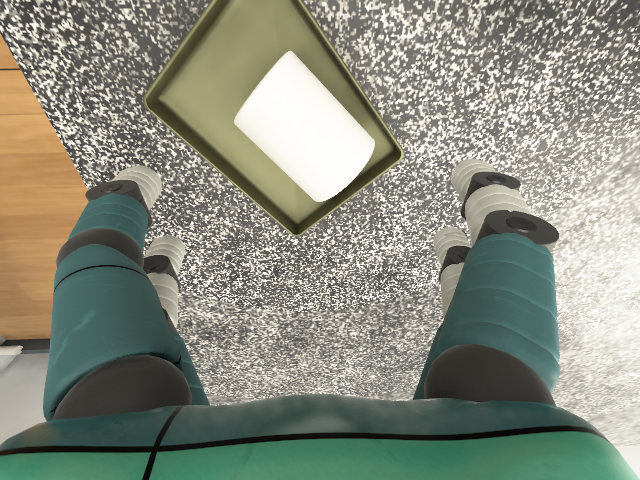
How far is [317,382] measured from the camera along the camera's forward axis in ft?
1.762

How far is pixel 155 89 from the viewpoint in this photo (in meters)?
0.213

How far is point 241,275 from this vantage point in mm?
362

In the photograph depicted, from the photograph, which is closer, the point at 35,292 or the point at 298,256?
the point at 298,256

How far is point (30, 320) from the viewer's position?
5.093 ft

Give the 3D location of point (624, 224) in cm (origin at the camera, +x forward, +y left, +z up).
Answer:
(33.3, -37.3, 1.9)

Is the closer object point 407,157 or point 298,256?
point 407,157

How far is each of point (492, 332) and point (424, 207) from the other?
0.282 metres

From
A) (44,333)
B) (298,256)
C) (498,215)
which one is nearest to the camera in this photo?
(498,215)

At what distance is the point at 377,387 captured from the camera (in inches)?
21.94

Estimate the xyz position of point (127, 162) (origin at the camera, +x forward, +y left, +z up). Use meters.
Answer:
(0.268, 0.190, 0.076)

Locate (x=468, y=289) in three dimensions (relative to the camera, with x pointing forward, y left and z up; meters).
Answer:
(0.060, -0.033, -0.011)

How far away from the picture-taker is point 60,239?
1.235 metres

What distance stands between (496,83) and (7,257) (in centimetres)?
195.1

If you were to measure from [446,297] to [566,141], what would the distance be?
280mm

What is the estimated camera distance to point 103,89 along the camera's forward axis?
9.09 inches

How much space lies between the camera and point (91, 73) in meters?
0.224

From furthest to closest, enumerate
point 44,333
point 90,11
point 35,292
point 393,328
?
point 44,333
point 35,292
point 393,328
point 90,11

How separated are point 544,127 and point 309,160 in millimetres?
238

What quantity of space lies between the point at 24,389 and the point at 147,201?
231.3cm

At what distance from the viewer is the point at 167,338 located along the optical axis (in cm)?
5.3

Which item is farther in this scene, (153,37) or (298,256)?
(298,256)

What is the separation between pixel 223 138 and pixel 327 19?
5.11 inches
